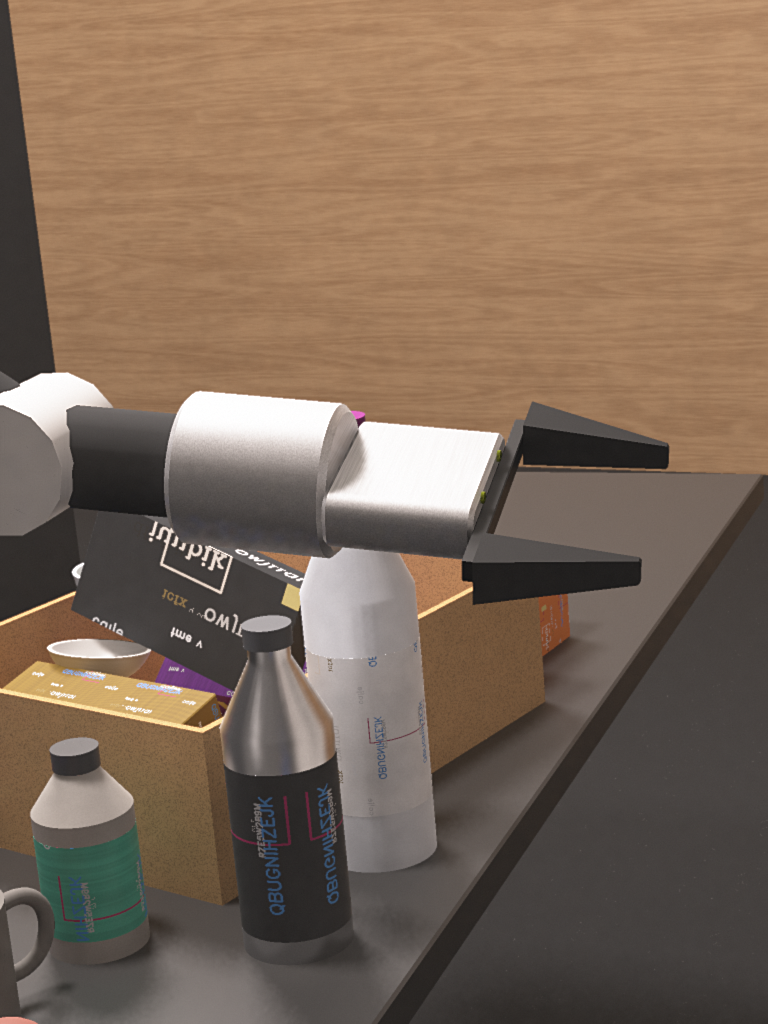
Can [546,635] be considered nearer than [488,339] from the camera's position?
Yes

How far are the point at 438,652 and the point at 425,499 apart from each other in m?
0.70

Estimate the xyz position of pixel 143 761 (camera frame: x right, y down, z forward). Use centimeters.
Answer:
(-15.7, 16.2, 133.2)

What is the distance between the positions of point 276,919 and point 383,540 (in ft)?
1.57

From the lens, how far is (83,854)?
1241 millimetres

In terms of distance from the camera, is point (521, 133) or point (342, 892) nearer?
point (342, 892)

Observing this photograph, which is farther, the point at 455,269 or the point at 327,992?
the point at 455,269

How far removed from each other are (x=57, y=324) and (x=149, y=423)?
487.7 centimetres

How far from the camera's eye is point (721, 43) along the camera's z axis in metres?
4.63

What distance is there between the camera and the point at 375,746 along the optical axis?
132.9cm

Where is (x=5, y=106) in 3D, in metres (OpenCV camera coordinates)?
(-0.448, -0.480, 2.423)

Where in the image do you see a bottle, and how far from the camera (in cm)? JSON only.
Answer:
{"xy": [372, 701], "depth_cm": 132.1}

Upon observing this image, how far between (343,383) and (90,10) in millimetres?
1175

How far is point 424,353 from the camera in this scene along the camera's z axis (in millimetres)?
5173

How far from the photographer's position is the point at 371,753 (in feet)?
4.36

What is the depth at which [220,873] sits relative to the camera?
1.32 m

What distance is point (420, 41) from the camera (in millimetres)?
4948

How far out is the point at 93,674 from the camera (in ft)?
4.83
